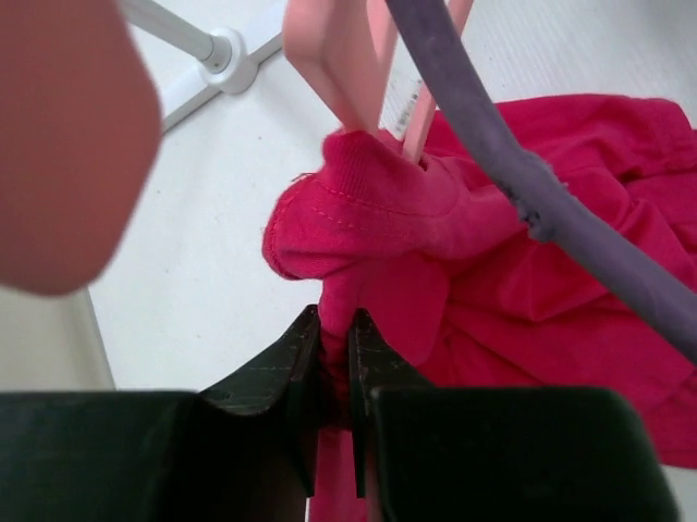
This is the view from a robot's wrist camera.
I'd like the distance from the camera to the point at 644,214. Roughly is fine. It's roughly 25 cm from the lens.
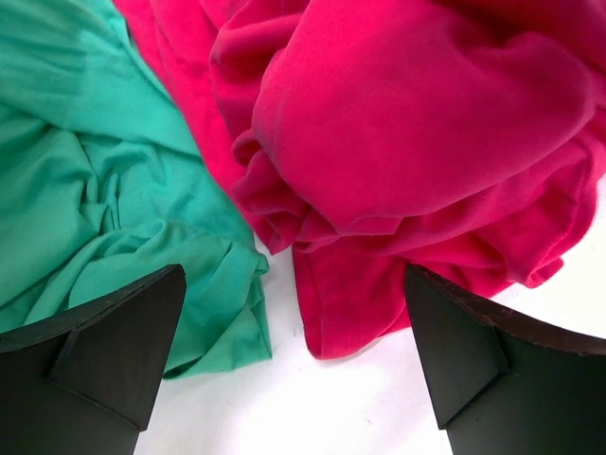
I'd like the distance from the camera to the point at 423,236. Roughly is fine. It's roughly 14 cm from the lens.
